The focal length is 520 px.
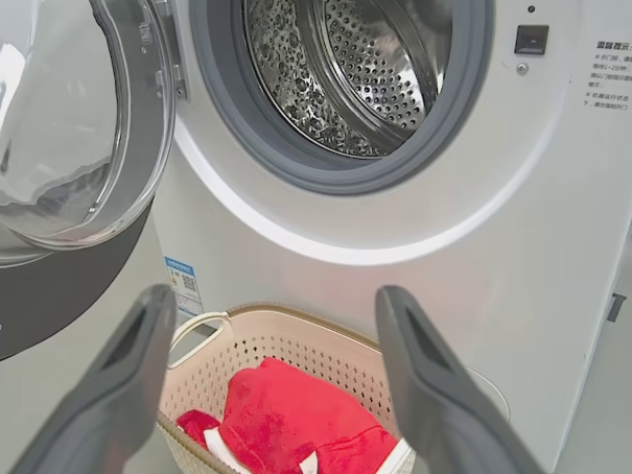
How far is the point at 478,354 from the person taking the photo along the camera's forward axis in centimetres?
53.4

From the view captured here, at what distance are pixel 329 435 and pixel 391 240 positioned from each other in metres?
0.208

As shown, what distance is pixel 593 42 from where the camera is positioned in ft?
1.260

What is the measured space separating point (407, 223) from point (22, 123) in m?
0.357

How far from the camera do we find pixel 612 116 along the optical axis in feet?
1.300

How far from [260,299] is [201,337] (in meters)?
0.094

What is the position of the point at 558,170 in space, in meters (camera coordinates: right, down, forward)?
(0.186, -0.050, 0.428)

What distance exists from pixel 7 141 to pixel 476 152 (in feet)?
1.249

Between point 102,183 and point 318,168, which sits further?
point 318,168

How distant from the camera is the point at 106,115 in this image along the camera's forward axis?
17.70 inches

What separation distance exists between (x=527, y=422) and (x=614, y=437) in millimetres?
178

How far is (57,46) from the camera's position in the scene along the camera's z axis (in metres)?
0.403

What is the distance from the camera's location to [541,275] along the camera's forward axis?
0.468 m

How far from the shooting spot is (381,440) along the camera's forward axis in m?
0.462

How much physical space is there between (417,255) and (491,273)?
0.229 feet

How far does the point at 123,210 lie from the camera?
449 mm

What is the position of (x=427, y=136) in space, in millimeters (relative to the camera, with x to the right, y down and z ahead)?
(97, -89, 484)

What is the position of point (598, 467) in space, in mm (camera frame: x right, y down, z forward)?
(321, 263, 593)

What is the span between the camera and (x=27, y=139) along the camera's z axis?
1.242ft

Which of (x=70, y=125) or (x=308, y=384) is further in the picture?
(x=308, y=384)

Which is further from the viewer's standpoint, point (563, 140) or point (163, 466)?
point (163, 466)
